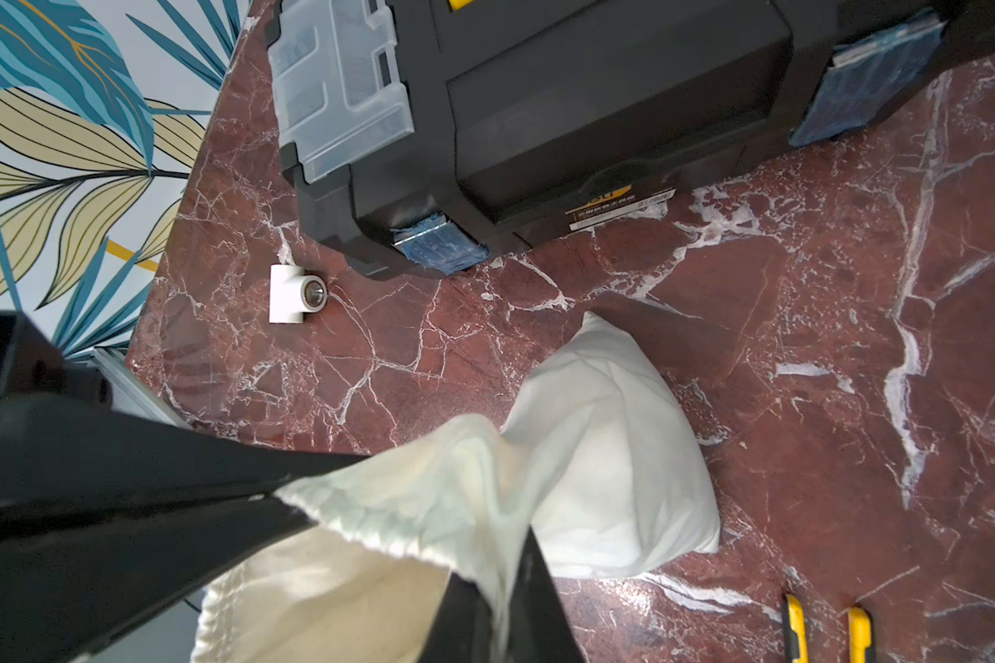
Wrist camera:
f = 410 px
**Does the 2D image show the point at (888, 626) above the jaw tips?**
no

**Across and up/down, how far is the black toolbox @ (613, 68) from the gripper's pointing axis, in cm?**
right 5.4, then up 9.7

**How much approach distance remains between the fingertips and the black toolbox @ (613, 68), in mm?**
162

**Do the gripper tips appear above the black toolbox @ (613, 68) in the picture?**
no

